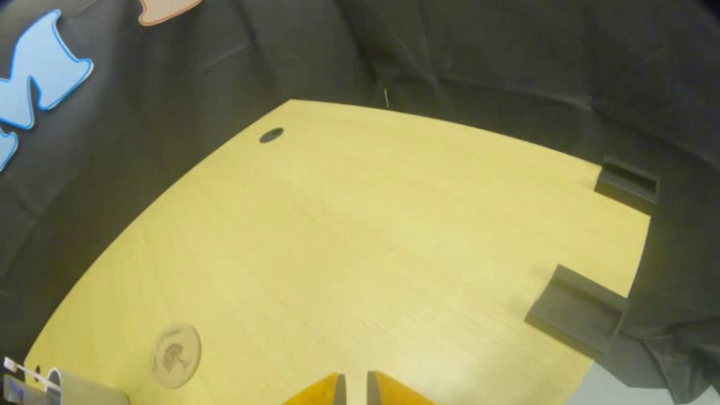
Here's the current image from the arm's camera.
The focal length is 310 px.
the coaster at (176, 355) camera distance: 0.268 metres
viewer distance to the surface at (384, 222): 0.339 metres
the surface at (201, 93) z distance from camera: 0.631 metres
